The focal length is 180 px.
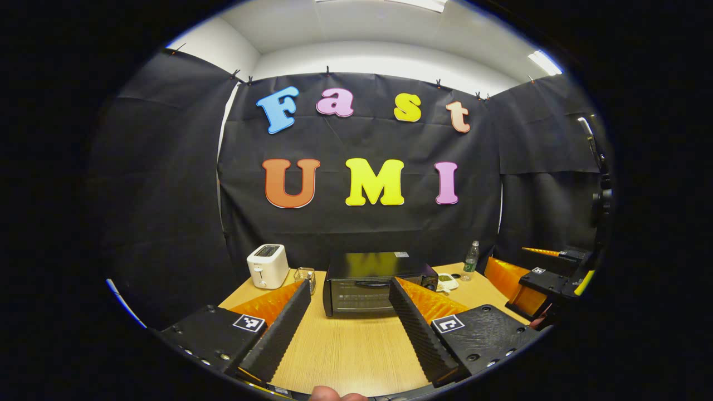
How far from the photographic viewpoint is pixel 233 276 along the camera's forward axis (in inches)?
30.90

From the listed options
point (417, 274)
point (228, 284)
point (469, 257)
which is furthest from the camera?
point (228, 284)

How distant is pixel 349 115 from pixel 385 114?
0.211m

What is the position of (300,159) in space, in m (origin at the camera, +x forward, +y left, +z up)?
(0.872, 0.287, 0.271)

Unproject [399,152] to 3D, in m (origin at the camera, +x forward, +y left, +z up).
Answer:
(0.910, -0.241, 0.327)

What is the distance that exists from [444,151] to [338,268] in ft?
3.004

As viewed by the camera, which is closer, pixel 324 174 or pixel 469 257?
pixel 469 257

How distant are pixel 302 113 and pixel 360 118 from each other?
335 millimetres

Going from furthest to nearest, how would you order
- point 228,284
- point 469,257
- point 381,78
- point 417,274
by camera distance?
point 381,78 → point 228,284 → point 469,257 → point 417,274

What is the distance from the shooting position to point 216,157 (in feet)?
2.341

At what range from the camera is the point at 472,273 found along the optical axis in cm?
56.9

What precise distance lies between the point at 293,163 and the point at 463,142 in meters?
1.017

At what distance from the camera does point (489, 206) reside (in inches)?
34.54

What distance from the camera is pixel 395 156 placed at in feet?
2.989

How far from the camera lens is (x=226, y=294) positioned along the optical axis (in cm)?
70.3

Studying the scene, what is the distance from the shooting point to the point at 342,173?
0.898m

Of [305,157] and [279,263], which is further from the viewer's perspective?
[305,157]

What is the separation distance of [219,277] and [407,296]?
1056mm

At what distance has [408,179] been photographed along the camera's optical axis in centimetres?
91.8

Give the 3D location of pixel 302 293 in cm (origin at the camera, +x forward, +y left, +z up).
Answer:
(11.6, 4.0, -7.6)

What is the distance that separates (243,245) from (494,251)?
61.11 inches

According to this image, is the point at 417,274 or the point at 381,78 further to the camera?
the point at 381,78

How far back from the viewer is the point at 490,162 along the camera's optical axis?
0.874 meters
